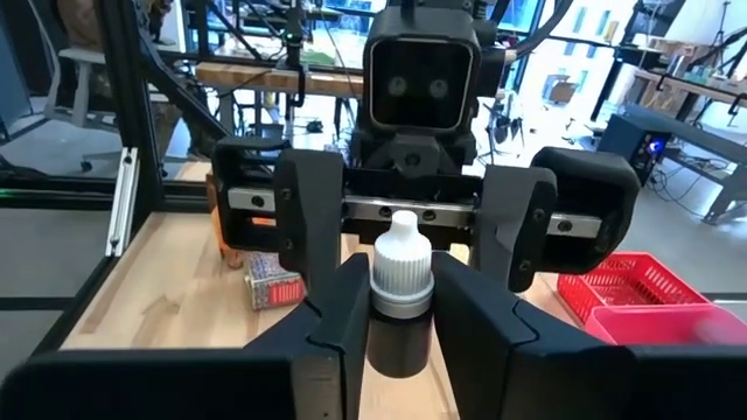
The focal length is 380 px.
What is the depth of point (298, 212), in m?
0.158
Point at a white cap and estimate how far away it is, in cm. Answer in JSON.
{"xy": [403, 275], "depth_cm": 9.3}
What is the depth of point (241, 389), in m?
0.036
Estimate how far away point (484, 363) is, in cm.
6.9
